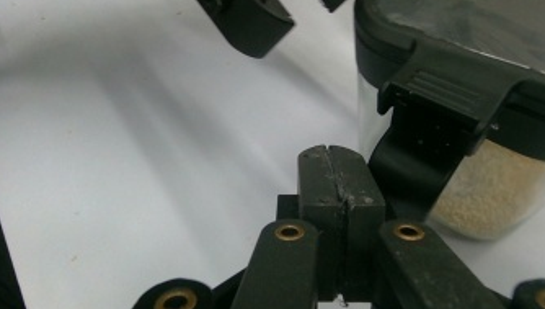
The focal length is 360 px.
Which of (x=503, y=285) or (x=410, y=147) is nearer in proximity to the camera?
(x=410, y=147)

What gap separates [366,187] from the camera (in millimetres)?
79

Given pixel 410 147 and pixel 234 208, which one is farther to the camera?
pixel 234 208

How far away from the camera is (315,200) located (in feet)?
0.254

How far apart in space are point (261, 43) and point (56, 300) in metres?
0.147

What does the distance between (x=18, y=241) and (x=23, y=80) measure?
0.125 metres

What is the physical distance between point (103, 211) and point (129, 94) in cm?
7.8

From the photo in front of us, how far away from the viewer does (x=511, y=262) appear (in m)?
0.129

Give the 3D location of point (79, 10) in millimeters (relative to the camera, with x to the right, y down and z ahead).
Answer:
(-150, -112, 289)

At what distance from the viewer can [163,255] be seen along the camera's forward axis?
165 millimetres

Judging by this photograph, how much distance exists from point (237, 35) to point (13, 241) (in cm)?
16.2

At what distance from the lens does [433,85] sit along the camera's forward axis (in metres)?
0.084

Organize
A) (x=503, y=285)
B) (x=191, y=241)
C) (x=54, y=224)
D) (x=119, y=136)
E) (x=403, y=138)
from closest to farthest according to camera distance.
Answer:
(x=403, y=138), (x=503, y=285), (x=191, y=241), (x=54, y=224), (x=119, y=136)

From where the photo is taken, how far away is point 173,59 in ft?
0.770

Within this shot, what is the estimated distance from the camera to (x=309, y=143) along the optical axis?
0.179 metres

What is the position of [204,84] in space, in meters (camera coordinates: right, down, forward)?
(-0.040, -0.042, 0.217)

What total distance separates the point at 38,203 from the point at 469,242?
0.698 feet

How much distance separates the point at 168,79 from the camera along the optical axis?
226 mm

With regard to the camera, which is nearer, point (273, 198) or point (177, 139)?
point (273, 198)

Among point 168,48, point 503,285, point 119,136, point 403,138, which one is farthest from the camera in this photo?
point 168,48

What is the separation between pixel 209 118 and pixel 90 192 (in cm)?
7.3

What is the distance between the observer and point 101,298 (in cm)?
16.1

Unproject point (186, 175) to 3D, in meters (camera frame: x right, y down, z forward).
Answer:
(-0.043, 0.011, 0.185)
